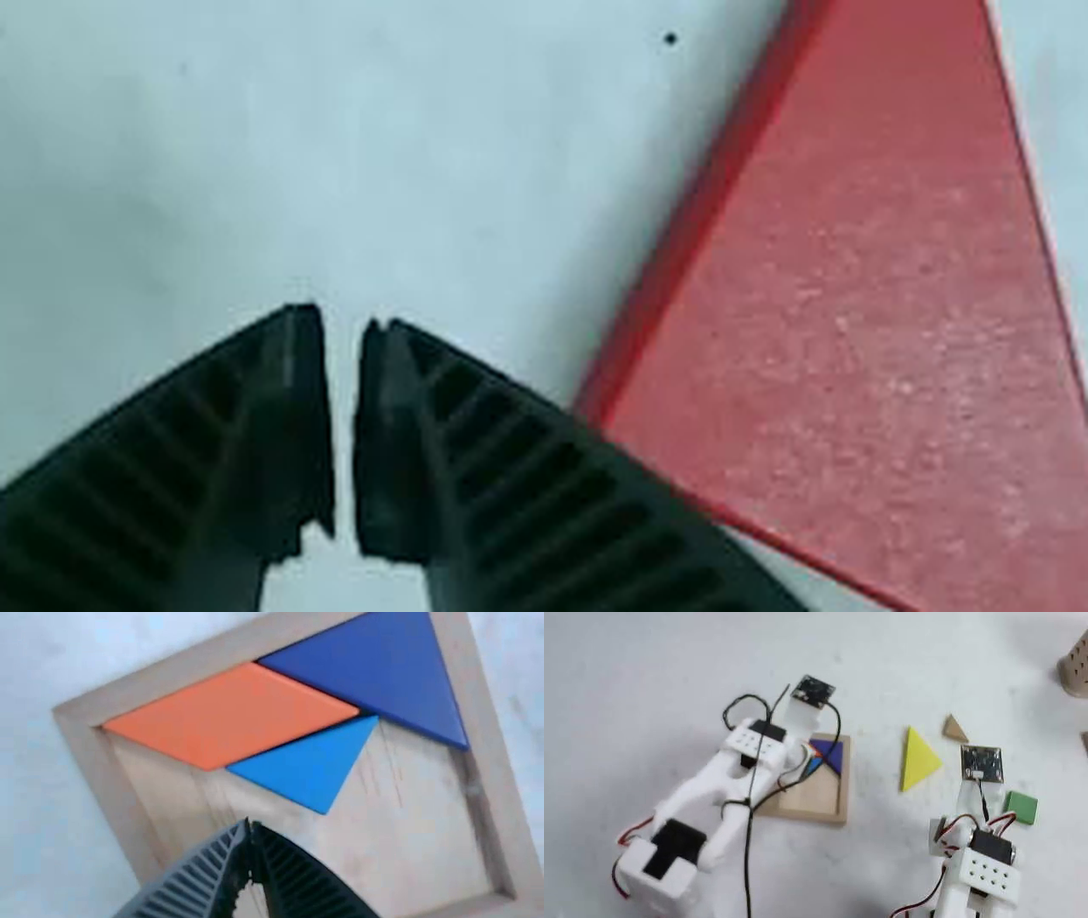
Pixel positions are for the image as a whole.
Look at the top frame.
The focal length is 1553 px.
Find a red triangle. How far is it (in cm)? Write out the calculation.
Pixel: (896, 309)
Edge pixels: (581, 387), (1056, 267)
Size in the image = sqrt((1056 - 581)^2 + (387 - 267)^2) = 490 px
Actual size: about 4.5 cm
Depth = focal length * actual size / size in the image = 1553 * 4.5 / 490 = 14.3 cm
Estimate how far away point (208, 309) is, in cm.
14.6
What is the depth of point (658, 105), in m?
0.146
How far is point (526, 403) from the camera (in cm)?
11.1
